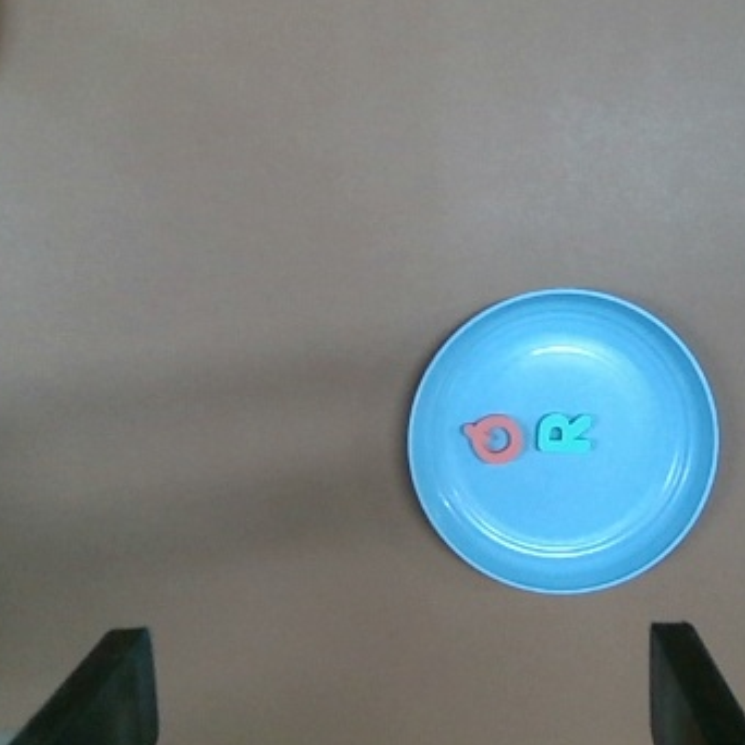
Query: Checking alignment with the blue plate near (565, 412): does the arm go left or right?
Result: right
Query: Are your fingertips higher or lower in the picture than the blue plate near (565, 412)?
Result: lower
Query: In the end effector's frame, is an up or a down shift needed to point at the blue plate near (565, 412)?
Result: down
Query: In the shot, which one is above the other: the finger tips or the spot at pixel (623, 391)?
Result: the spot at pixel (623, 391)
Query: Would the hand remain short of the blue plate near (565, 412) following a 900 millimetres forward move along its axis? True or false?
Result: false
